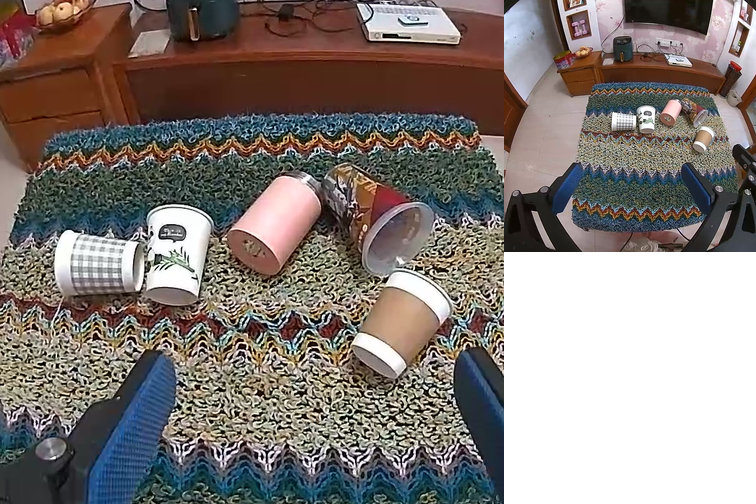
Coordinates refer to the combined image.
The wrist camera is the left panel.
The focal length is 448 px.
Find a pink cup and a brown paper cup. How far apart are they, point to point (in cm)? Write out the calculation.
Pink cup: pixel (275, 219), depth ~ 44.5 cm
Brown paper cup: pixel (403, 321), depth ~ 38.1 cm
Difference in the image plane ~ 14.9 cm
Depth difference = 44.5 - 38.1 = 6.4 cm
Distance = sqrt(difference in the image plane**2 + depth difference**2) = sqrt(14.9**2 + 6.4**2) = 16.2 cm
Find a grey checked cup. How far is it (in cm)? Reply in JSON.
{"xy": [96, 262], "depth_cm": 41.0}
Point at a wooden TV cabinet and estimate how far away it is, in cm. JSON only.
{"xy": [353, 73], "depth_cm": 136.6}
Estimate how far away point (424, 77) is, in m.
1.379
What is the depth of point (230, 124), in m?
0.623
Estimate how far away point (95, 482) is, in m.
0.067
